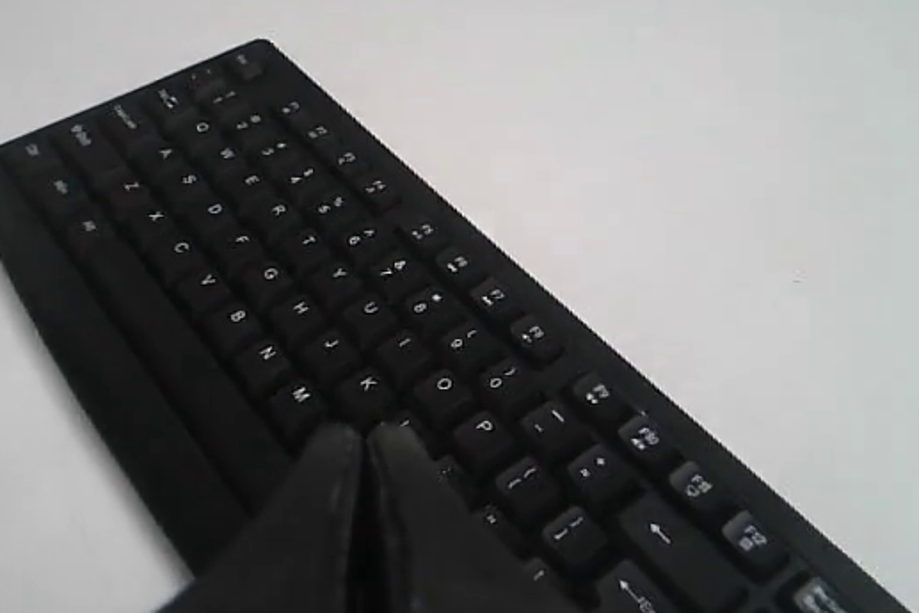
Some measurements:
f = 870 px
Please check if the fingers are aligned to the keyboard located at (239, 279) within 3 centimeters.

no

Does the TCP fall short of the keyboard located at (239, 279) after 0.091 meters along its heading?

yes

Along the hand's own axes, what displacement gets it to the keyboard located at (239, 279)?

left by 3.8 centimeters, down by 2.7 centimeters, forward by 18.0 centimeters

